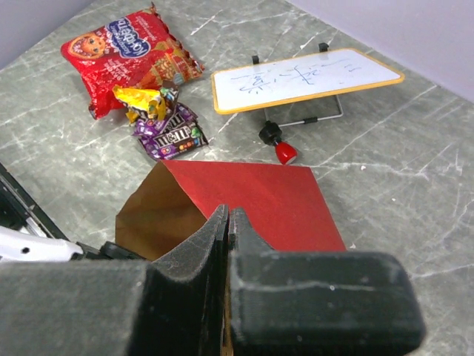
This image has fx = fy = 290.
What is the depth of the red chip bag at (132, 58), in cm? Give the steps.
Physical size ~ 20.3 cm
Endpoints: (83, 81), (176, 39)
Apparent size = sqrt((176 - 83)**2 + (81 - 39)**2) = 102 px
Distance = focal length * physical size / apparent size = 290 * 20.3 / 102 = 57.7 cm
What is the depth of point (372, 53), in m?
0.634
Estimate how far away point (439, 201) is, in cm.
50.9
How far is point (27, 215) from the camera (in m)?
0.537
